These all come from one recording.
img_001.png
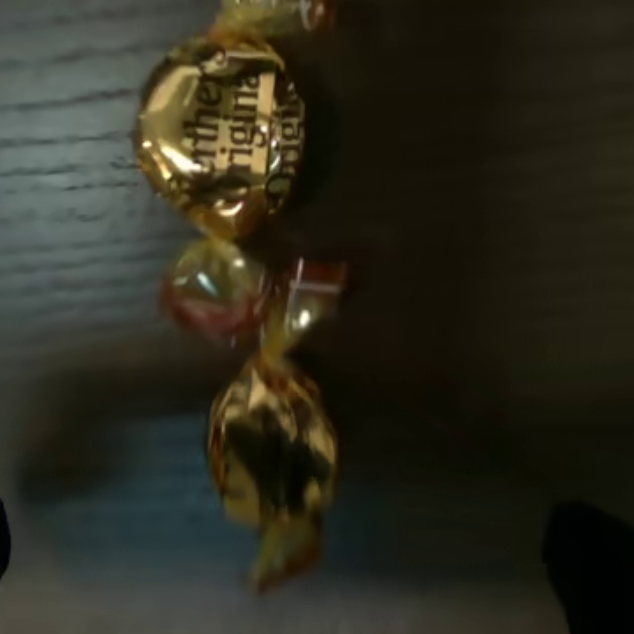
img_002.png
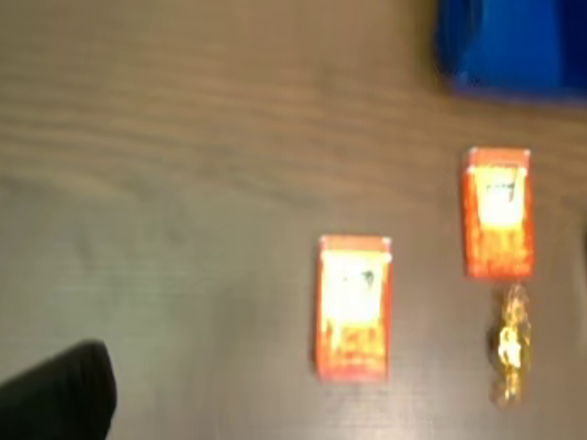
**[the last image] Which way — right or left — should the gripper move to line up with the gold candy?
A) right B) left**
A

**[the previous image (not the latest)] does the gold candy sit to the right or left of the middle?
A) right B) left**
B

